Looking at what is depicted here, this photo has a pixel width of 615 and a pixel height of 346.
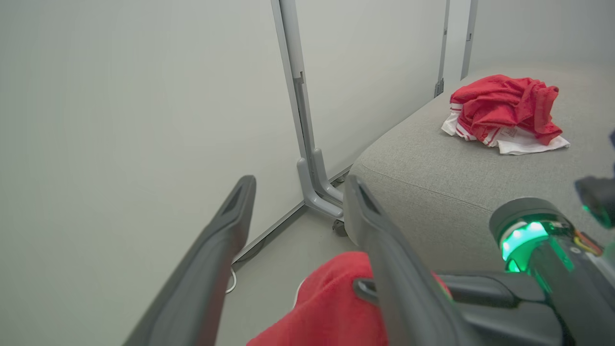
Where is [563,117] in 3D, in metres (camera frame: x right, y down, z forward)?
(0.545, -0.102, 0.473)

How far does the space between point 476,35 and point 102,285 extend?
1.819m

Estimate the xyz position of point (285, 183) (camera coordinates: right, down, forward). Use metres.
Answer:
(-0.073, 0.059, 0.765)

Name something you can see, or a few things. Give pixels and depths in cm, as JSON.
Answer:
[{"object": "grey seat", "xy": [432, 168], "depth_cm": 43.6}, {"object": "held garment", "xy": [331, 298], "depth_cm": 11.7}]

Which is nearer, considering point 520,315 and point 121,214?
point 520,315

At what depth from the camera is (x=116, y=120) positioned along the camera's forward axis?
0.415m

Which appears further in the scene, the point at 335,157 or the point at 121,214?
the point at 335,157

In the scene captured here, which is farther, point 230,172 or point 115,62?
point 230,172

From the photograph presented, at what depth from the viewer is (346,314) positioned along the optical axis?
0.378 ft

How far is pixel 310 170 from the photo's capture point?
0.848 metres

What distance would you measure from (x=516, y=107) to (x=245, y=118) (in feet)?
1.828

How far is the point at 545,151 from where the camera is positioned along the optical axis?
39.2 cm

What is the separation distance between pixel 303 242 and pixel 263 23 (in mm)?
649

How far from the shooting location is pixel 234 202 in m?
0.090

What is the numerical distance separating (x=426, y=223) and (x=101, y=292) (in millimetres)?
663

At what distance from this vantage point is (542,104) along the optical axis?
14.31 inches

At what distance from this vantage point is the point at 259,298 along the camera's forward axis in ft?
2.103

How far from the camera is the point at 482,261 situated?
35.8 centimetres
